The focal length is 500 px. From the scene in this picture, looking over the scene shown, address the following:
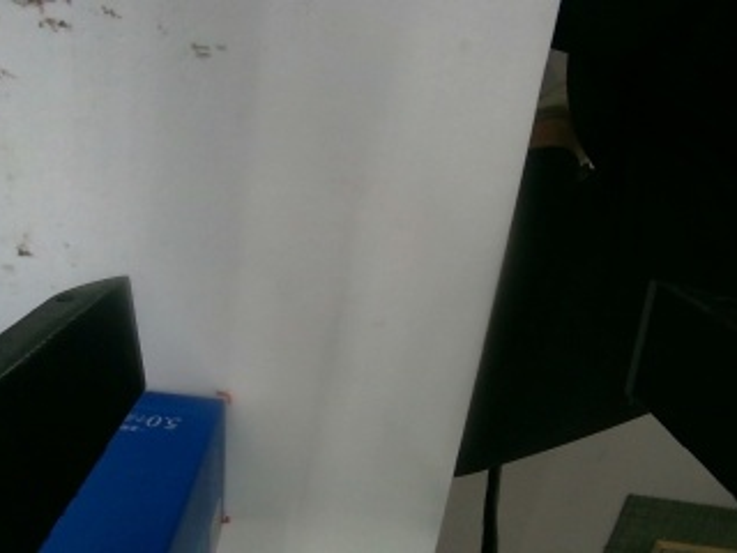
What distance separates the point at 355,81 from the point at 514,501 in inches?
44.02

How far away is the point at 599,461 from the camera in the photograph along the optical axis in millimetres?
1103

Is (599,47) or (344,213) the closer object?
(344,213)

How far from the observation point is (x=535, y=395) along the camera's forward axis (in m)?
0.397

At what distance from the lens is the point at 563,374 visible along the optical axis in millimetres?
395

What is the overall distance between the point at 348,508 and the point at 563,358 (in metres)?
0.196

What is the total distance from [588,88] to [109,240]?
0.435 metres

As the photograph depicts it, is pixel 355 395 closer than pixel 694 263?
Yes

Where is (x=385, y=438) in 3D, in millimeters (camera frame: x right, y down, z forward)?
(10, 100, 308)

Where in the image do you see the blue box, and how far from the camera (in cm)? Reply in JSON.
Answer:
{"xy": [146, 459], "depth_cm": 23.5}

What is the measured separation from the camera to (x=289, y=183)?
253 mm

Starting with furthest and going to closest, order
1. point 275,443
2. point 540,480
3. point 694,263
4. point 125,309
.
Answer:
point 540,480 > point 694,263 > point 275,443 > point 125,309

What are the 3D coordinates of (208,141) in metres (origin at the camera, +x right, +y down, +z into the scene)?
(-0.080, -0.067, 0.244)

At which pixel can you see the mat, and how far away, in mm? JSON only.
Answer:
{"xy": [307, 231], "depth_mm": 263}

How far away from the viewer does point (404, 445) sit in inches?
12.22

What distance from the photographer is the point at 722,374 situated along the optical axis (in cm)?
7.9

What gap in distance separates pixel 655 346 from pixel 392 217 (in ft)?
0.589

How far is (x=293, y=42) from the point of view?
0.232m

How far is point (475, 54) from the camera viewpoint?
0.239 metres
